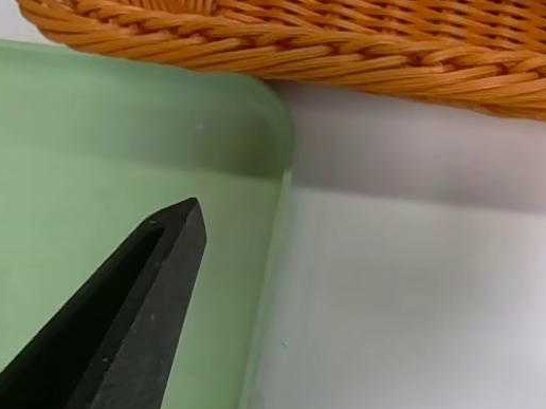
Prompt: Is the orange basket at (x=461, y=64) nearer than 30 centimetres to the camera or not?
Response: yes

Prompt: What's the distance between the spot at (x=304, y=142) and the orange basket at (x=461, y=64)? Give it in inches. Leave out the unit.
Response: 4.4

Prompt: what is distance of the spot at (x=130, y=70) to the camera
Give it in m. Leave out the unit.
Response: 0.317

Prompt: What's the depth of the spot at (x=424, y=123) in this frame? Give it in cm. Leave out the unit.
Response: 29.2

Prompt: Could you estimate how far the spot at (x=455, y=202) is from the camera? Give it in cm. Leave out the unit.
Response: 27.8

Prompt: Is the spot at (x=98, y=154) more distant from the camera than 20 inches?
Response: no

